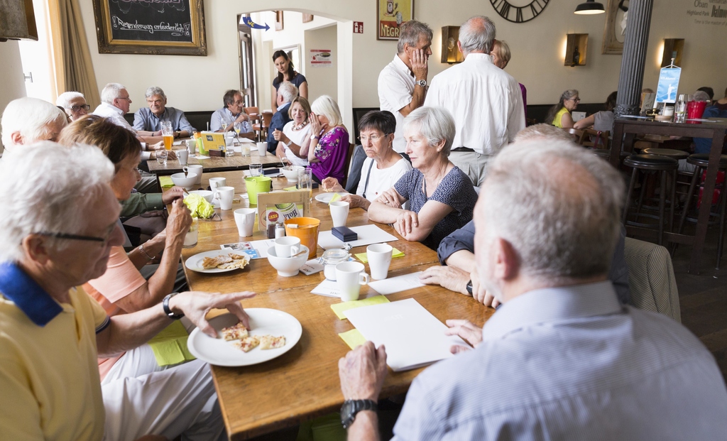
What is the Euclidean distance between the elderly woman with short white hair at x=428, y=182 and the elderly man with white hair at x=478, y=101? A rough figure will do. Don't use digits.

one hundred seven centimetres

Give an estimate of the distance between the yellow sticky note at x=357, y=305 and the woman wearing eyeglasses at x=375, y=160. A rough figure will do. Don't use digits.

one hundred fifty-seven centimetres

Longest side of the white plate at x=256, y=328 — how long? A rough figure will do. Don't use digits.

twenty-eight centimetres

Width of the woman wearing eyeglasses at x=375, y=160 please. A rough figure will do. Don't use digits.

forty-three centimetres

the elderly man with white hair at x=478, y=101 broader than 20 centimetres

yep

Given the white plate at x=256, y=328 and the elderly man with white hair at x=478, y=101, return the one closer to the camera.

the white plate

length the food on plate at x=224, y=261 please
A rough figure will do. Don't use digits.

fifteen centimetres

